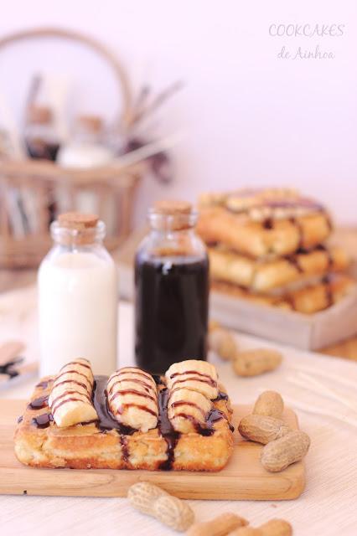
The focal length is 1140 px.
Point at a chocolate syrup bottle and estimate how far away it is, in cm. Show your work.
Position in the image: (170, 290)
Edges: (163, 372), (173, 201)
Size in pixels = sqrt((173 - 163)^2 + (372 - 201)^2) = 171 px
Real size ≈ 11.9 cm
Distance from the camera = focal length * real size / size in pixels = 1140 * 11.9 / 171 = 79.3 cm
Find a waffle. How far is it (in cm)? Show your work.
Position in the image: (127, 420)
Edges: (18, 423), (230, 416)
Size in pixels = sqrt((230 - 18)^2 + (423 - 416)^2) = 212 px
Real size ≈ 12.1 cm
Distance from the camera = focal length * real size / size in pixels = 1140 * 12.1 / 212 = 65.1 cm
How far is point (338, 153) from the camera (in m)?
1.115
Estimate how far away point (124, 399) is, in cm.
65.5
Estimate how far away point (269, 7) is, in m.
0.761
